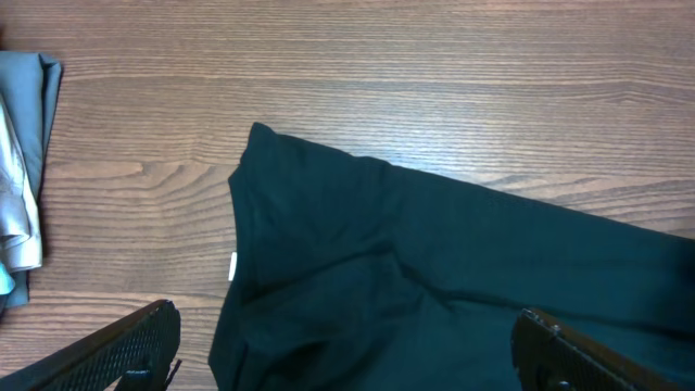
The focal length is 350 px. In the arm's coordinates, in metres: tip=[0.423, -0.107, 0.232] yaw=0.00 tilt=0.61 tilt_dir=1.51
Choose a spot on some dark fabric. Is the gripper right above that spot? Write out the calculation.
Dark fabric: pixel (399, 259)
Going straight down, the gripper lands at: (337, 272)
Gap right in the image ≈ 0.057 m
Gap up in the image ≈ 0.013 m
Image right, in the arm's axes = (cos(yaw), sin(yaw)) = (cos(0.00), sin(0.00)) = (1.000, 0.000)
Image up, in the arm's axes = (-sin(yaw), cos(yaw)) = (0.000, 1.000)
Move = gap right × image right + gap up × image up = 0.057 × (1.000, 0.000) + 0.013 × (0.000, 1.000) = (0.057, 0.013) m
Goal = tip + move = (0.423, -0.107) + (0.057, 0.013) = (0.480, -0.094) m
Distance to move = √(0.057² + 0.013²) = 0.058 m
Lined up (within 0.02 m)? 0.058 ≥ 0.02, so no
